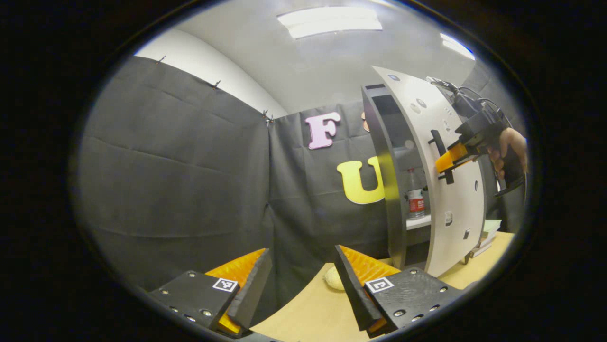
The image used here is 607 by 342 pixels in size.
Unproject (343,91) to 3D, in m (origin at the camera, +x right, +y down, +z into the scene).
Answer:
(0.731, -1.638, 2.285)

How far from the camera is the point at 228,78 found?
1369mm

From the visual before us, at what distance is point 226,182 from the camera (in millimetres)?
813

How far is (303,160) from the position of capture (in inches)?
43.91

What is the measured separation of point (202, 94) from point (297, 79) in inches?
70.91

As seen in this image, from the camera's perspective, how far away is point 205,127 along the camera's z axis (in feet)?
2.44

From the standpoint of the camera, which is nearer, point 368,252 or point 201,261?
point 201,261

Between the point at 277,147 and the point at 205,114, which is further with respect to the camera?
the point at 277,147

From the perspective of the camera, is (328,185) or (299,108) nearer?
(328,185)

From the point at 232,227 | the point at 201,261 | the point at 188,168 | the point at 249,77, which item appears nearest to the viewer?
the point at 201,261

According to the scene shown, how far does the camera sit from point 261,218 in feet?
3.13

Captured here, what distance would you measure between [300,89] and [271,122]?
1.42 metres

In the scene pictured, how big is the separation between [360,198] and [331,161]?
0.35 m

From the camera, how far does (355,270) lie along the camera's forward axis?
0.09 metres

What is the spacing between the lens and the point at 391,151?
0.46 metres

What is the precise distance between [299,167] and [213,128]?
26.79 inches

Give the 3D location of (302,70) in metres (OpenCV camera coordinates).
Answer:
(0.002, -1.764, 1.805)

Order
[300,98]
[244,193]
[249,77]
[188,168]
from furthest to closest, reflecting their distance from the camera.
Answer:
[300,98]
[249,77]
[244,193]
[188,168]

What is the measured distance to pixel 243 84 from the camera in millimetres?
1637

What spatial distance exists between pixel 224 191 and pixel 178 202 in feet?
0.99

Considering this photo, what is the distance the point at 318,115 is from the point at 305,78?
4.529 ft

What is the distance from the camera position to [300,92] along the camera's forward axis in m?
2.34

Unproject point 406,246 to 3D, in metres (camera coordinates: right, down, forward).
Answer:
(0.361, 0.289, 0.375)
